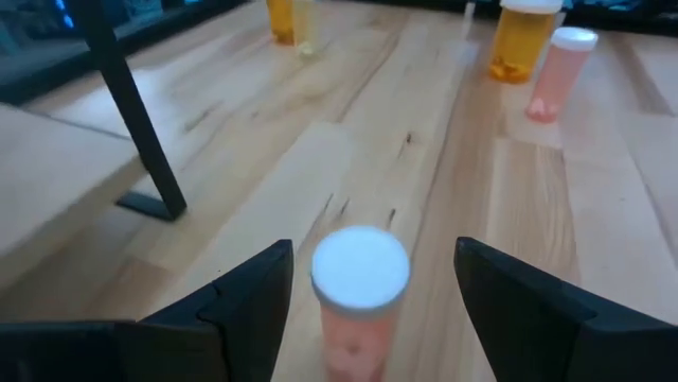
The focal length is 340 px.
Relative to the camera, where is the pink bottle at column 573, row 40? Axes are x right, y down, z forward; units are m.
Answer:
(0.151, -0.100, 0.222)
